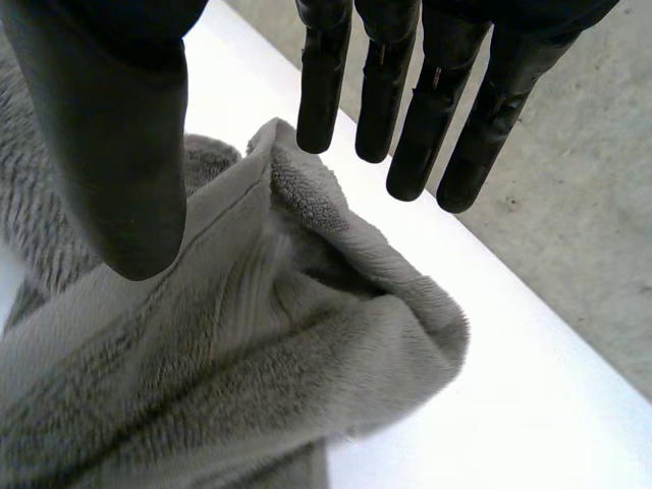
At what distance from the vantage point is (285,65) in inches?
29.34

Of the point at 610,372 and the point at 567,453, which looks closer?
the point at 567,453

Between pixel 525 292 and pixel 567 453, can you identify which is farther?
pixel 525 292

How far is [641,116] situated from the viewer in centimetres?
49.4

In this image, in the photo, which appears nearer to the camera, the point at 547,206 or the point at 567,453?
the point at 567,453

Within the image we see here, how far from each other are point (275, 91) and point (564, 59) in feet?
1.36

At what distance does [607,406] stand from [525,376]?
12.8 cm

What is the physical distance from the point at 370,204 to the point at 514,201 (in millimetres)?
225

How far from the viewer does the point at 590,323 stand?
1.885ft

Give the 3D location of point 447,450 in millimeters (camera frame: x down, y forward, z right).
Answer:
(197, 374, 118)

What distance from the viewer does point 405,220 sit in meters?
0.58

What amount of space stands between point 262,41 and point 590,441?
814 mm

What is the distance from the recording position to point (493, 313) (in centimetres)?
53.2

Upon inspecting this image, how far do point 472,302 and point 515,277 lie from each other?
13.3 cm

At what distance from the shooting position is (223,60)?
2.043 feet

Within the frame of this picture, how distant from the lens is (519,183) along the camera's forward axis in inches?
23.20

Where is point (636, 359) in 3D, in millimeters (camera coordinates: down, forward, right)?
(164, 551, 435)

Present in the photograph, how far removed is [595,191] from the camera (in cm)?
53.7

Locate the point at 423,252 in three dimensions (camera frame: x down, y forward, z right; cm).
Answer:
(1.5, 54.6, 13.7)

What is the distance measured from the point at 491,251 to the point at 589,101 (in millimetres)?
242

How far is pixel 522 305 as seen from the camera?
1.872 ft
